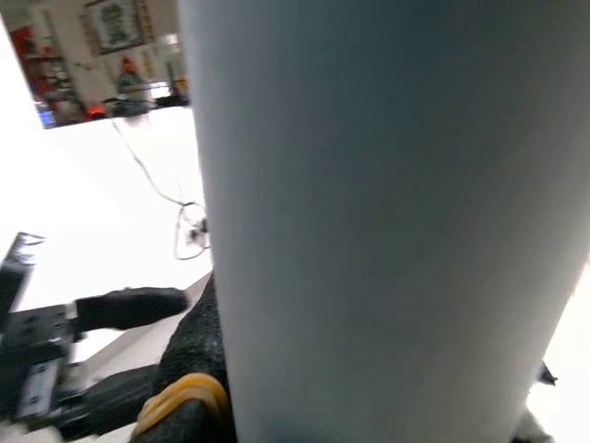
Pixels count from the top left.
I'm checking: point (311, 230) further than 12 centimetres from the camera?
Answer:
no
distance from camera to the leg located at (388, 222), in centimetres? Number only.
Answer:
4.5
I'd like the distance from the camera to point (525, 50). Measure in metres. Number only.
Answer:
0.038
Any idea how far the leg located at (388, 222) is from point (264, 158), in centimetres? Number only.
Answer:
1.7
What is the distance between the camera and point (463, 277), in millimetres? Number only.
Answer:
47
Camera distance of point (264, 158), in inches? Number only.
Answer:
1.8
